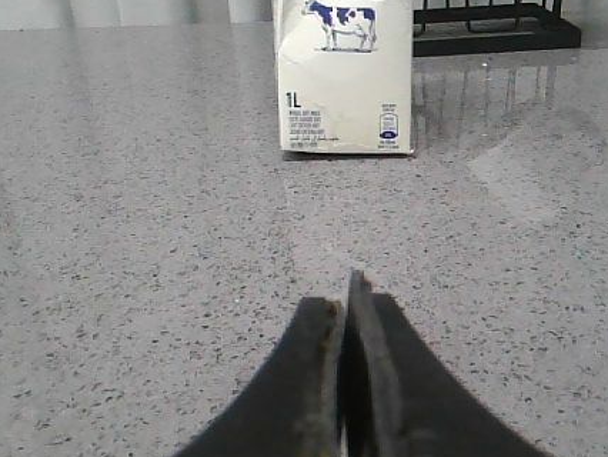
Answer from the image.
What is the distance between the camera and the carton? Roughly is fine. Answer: 358 millimetres.
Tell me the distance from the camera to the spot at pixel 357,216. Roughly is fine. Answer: 333 millimetres.
